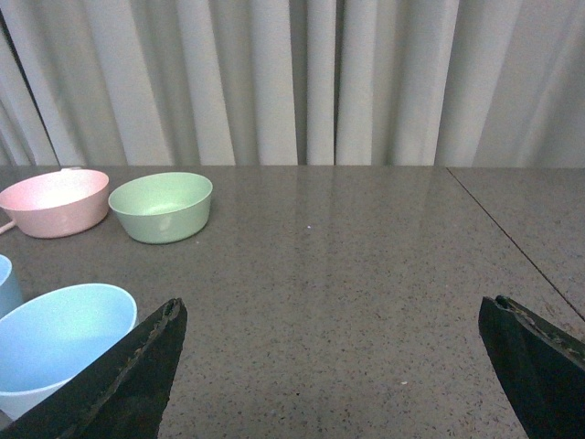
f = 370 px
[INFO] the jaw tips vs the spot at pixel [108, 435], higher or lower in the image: higher
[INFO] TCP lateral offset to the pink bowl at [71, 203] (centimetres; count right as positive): -25.9
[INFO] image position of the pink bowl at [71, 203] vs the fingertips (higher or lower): higher
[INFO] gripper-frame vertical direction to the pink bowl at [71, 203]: down
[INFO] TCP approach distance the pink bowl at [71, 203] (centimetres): 28.9
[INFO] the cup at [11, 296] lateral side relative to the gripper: left
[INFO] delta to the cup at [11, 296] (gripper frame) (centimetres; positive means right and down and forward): [-19.4, 9.1, 10.5]
